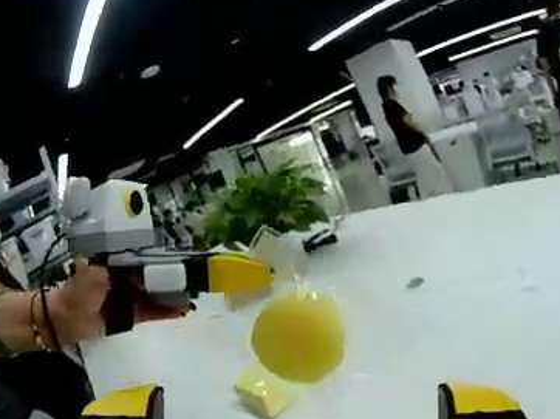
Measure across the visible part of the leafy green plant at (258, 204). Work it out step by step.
Physical size ≈ 34.9 cm
Edges: (208, 217), (324, 189)
Apparent size = √((324 - 208)² + (217 - 189)²) = 119 px
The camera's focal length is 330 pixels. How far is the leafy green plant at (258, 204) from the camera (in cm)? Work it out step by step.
Depth = focal length · physical size / apparent size = 330 · 34.9 / 119 = 96.8 cm
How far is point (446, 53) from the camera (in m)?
4.92
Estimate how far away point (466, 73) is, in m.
4.83
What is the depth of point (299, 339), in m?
0.24
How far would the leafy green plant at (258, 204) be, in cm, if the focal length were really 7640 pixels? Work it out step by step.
Depth = focal length · physical size / apparent size = 7640 · 34.9 / 119 = 2240.6 cm
